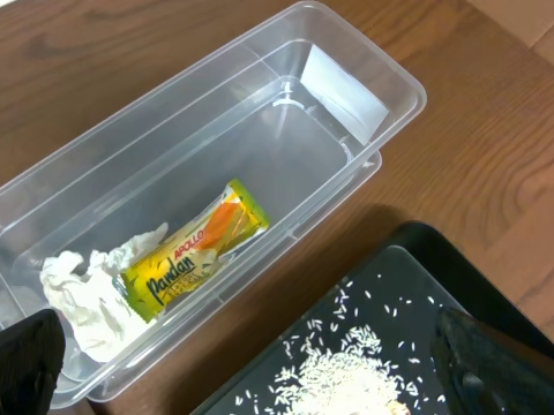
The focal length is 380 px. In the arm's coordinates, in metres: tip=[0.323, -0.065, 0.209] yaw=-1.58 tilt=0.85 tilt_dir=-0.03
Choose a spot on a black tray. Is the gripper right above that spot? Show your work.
Black tray: at (419, 271)
Going straight down, the gripper lands at: (233, 364)
Gap right in the picture ≈ 0.159 m
Gap up in the picture ≈ 0.075 m
Picture right, in the arm's axes = (cos(yaw), sin(yaw)) = (cos(-1.58), sin(-1.58)) = (-0.009, -1.000)
Picture up, in the arm's axes = (-sin(yaw), cos(yaw)) = (1.000, -0.009)
Move = gap right × picture right + gap up × picture up = 0.159 × (-0.009, -1.000) + 0.075 × (1.000, -0.009) = (0.074, -0.160) m
New position = tip + move = (0.323, -0.065) + (0.074, -0.160) = (0.397, -0.225) m
Distance to move = √(0.074² + (-0.160)²) = 0.176 m
Lined up (within 0.02 m)? 0.176 ≥ 0.02, so no
